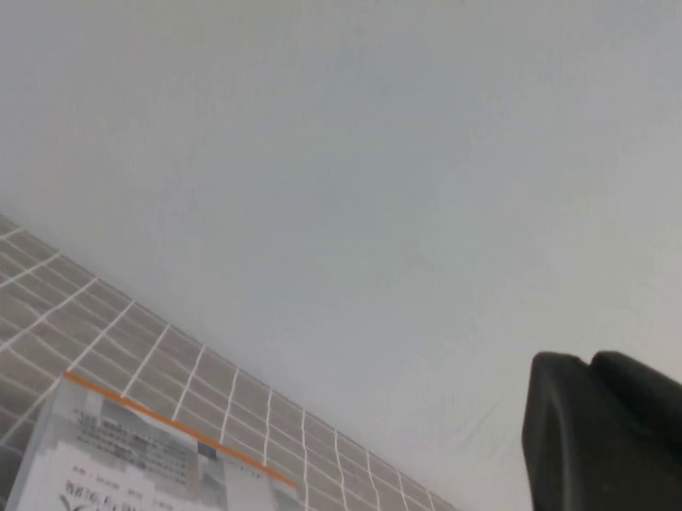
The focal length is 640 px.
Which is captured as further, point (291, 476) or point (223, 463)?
point (291, 476)

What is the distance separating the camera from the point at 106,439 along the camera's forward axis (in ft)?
1.266

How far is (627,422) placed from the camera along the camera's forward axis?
9.0cm

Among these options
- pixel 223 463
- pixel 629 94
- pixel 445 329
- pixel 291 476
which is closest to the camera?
pixel 223 463

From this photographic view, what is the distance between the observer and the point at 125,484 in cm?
36.1

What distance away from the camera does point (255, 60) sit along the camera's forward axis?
669mm

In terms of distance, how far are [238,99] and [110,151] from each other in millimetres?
150

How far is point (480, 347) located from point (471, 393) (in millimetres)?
62

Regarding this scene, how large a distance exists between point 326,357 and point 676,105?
1.547 ft

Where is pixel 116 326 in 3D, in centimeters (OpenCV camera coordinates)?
(-22.1, 6.4, 66.0)

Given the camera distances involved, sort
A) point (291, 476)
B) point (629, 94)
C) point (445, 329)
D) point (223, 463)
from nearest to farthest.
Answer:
point (223, 463) → point (291, 476) → point (629, 94) → point (445, 329)

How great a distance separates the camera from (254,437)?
632 mm

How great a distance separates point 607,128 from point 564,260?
152mm

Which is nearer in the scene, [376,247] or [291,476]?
[291,476]

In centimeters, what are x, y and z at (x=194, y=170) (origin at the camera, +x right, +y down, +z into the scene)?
(-15.2, -10.1, 70.1)

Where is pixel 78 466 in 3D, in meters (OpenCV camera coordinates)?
(-0.137, 0.109, 0.350)

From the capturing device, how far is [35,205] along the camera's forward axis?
2.338 feet

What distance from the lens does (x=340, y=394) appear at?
78.3 centimetres

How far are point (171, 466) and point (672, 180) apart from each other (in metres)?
0.607

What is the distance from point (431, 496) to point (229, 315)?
32.9 cm

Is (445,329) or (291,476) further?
(445,329)

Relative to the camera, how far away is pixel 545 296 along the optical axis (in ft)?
2.485

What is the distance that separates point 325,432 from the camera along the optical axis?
0.756 m
